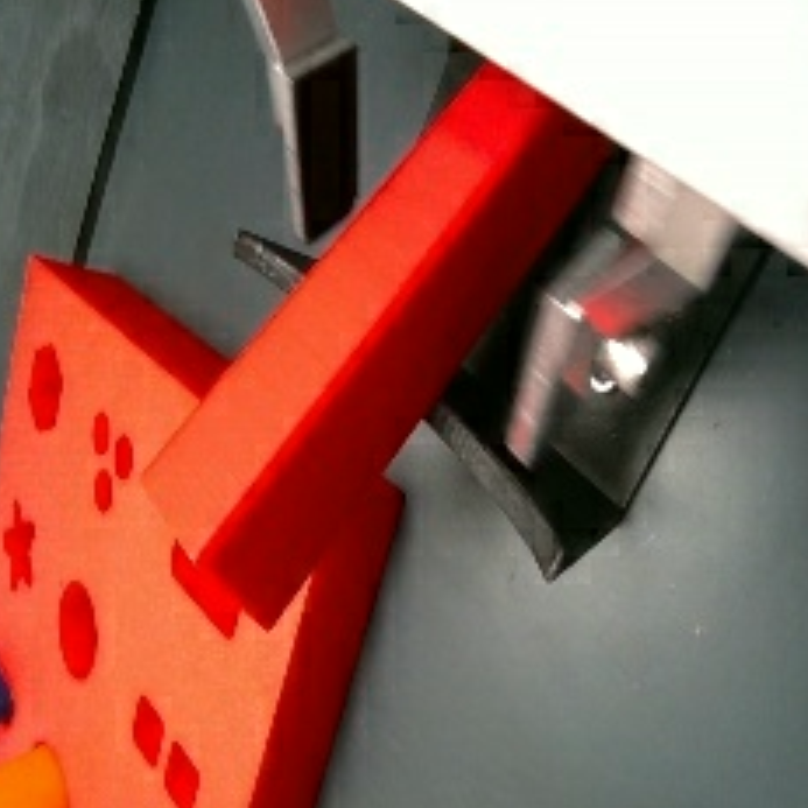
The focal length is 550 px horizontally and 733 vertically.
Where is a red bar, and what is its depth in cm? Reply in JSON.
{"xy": [253, 487], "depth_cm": 10.7}
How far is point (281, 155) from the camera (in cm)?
26.1
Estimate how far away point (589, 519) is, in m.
0.14
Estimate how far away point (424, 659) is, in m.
0.22
